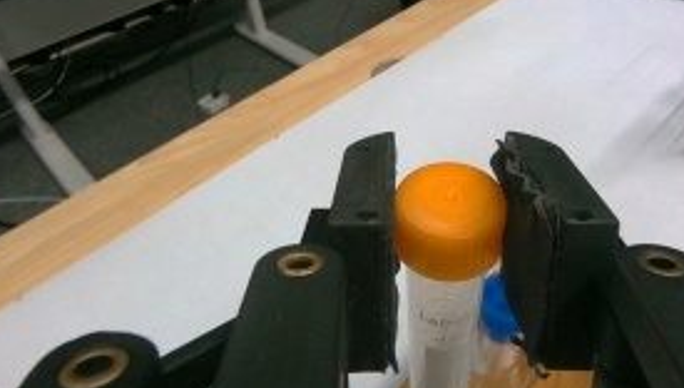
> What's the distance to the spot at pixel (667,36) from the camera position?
Approx. 0.463 m
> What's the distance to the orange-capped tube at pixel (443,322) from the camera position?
Approx. 0.100 m
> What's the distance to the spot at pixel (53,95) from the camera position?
Approx. 1.778 m
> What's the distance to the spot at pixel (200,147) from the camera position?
Approx. 0.472 m
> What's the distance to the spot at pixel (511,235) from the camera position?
Approx. 0.087 m
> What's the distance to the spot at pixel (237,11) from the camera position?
Approx. 2.086 m
